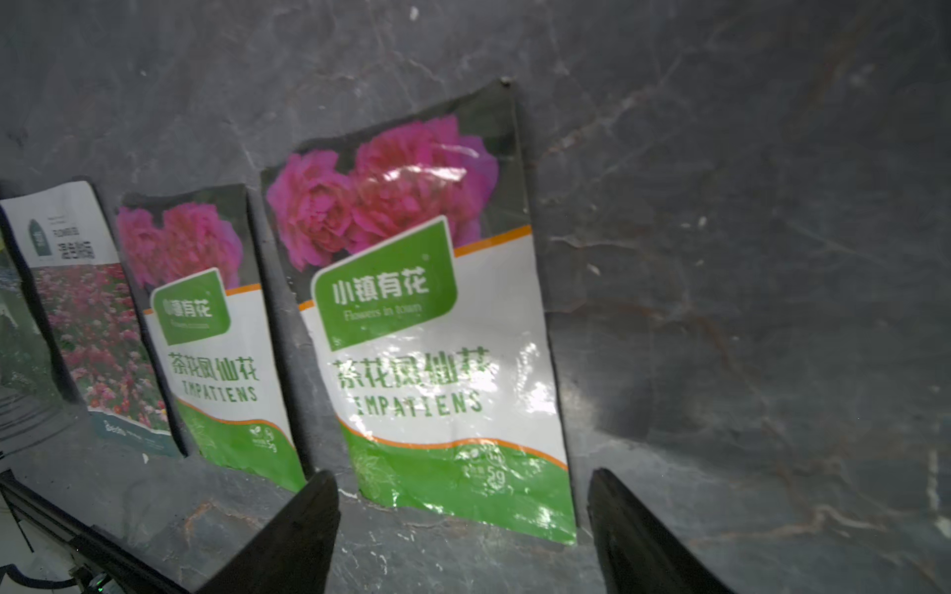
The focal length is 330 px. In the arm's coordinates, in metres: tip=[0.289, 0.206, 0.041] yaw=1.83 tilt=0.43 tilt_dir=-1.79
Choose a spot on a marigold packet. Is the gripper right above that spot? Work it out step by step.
Marigold packet: at (104, 343)
Going straight down, the gripper lands at: (499, 420)
Gap right in the picture ≈ -0.276 m
Gap up in the picture ≈ -0.015 m, after correcting for the viewing angle (in raw pixels, the point is above the landing spot)
Picture right, in the arm's axes = (cos(yaw), sin(yaw)) = (cos(1.83), sin(1.83)) = (-0.256, 0.967)
Picture up, in the arm's axes = (-sin(yaw), cos(yaw)) = (-0.967, -0.256)
Move = gap right × picture right + gap up × picture up = -0.276 × (-0.256, 0.967) + (-0.015) × (-0.967, -0.256) = (0.085, -0.263) m
Goal = tip + move = (0.289, 0.206) + (0.085, -0.263) = (0.374, -0.057) m
Distance to move = √(0.085² + (-0.263)²) = 0.276 m
Lined up (within 0.02 m)? 0.276 ≥ 0.02, so no
